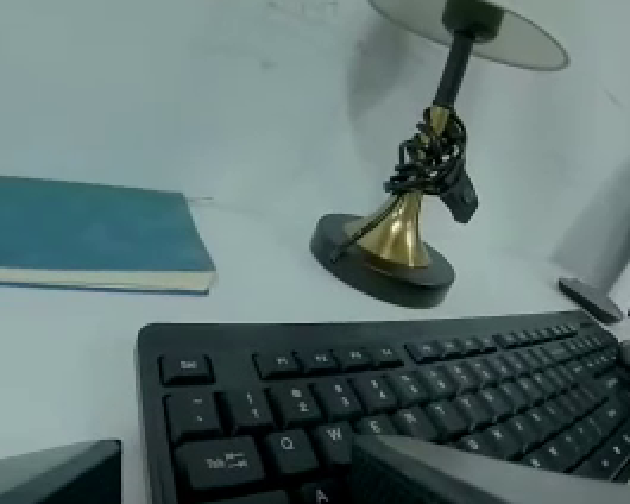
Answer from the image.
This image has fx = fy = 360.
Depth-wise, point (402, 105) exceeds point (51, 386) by 245 millimetres.
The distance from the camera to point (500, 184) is 472 millimetres.
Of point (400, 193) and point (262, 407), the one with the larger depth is point (400, 193).
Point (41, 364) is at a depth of 117 millimetres.
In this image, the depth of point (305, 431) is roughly 117 millimetres.
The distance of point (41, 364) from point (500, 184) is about 529 millimetres.
